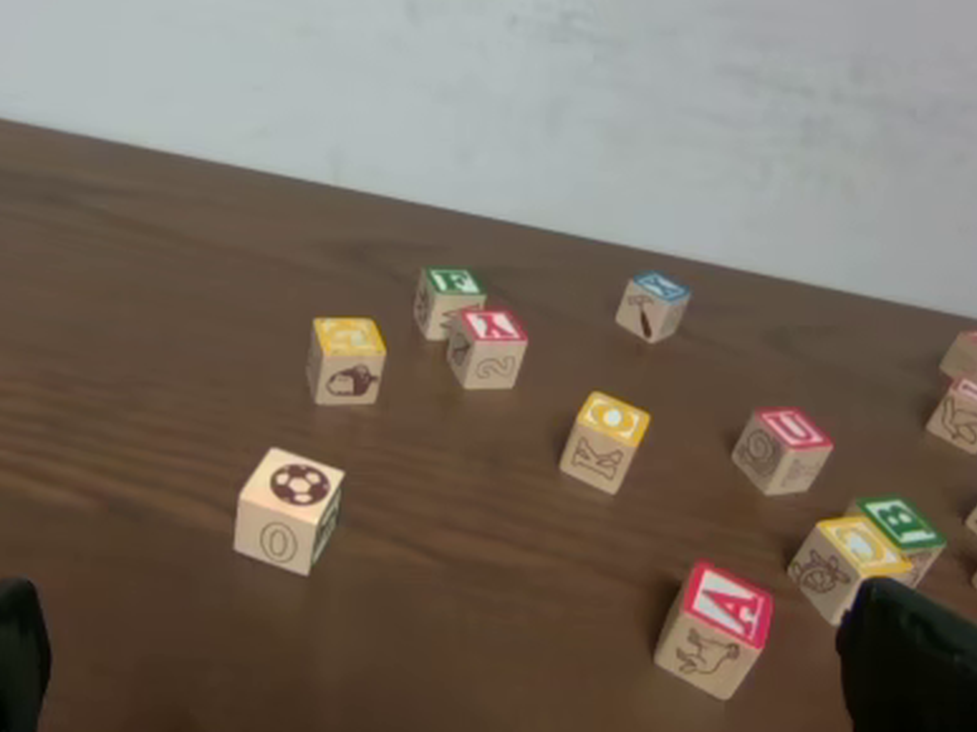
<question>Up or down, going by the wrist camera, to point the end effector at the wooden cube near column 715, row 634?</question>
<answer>down</answer>
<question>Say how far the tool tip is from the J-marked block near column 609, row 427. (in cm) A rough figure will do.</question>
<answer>29</answer>
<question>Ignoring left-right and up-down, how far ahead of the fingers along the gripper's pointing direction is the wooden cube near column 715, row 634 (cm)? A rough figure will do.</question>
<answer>14</answer>
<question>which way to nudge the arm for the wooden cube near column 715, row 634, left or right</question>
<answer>right</answer>
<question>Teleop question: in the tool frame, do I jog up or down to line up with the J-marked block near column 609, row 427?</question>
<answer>down</answer>
